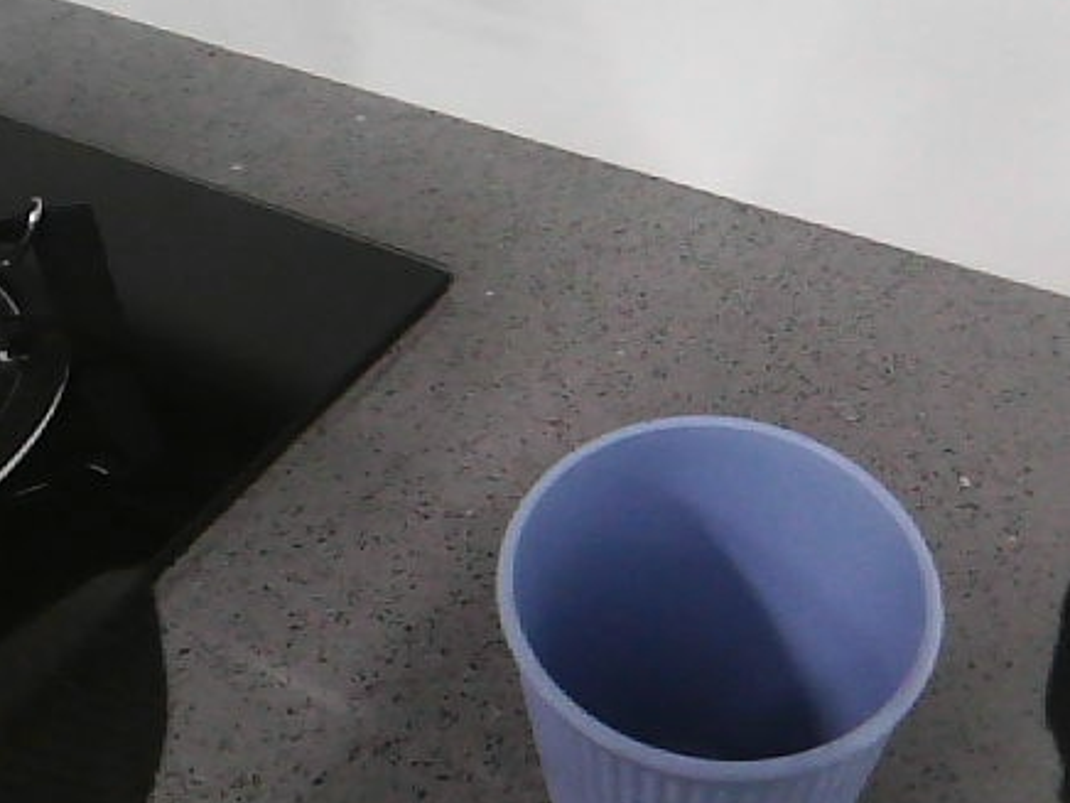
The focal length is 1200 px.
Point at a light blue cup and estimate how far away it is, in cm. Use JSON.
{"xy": [722, 597], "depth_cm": 28.2}
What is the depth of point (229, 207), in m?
0.486
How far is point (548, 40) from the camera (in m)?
0.509
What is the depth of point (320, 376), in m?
0.415
